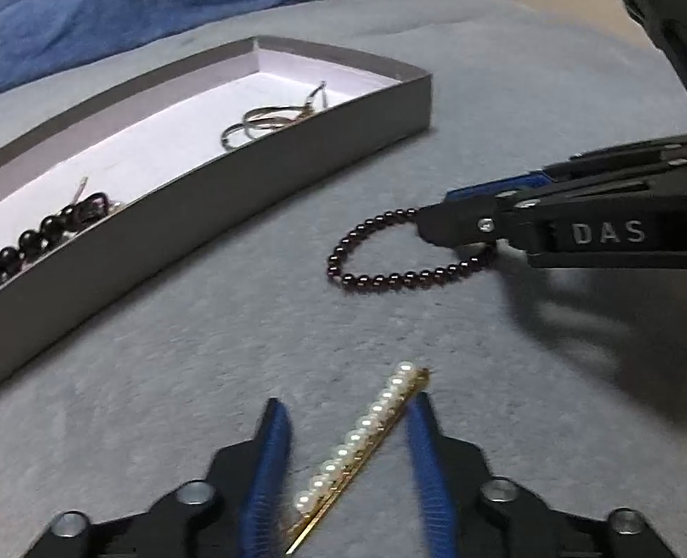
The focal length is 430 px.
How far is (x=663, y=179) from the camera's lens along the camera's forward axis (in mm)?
80

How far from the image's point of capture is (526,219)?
104mm

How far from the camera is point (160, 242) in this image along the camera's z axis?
16.1 centimetres

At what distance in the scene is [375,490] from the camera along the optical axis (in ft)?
0.340

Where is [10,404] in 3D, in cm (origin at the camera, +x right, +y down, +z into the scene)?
(-12.7, 4.5, 12.4)

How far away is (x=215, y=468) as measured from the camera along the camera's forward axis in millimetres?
84

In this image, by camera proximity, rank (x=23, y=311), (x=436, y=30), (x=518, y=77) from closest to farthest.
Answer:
(x=23, y=311) < (x=518, y=77) < (x=436, y=30)

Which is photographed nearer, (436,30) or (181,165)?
(181,165)

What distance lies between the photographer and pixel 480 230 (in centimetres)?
14.7

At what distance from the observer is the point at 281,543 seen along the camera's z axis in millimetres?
94

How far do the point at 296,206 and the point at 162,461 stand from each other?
12.8 centimetres

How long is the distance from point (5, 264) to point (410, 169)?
0.217m

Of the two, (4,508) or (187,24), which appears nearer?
(4,508)

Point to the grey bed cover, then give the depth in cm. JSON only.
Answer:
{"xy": [490, 86], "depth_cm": 32.6}

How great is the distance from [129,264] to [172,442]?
7.5cm

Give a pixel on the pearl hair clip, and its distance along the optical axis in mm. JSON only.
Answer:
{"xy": [361, 444], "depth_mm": 110}

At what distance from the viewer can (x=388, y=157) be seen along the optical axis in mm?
230

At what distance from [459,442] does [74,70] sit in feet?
2.536

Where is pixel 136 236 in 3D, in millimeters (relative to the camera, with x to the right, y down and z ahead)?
(-79, -17, 152)
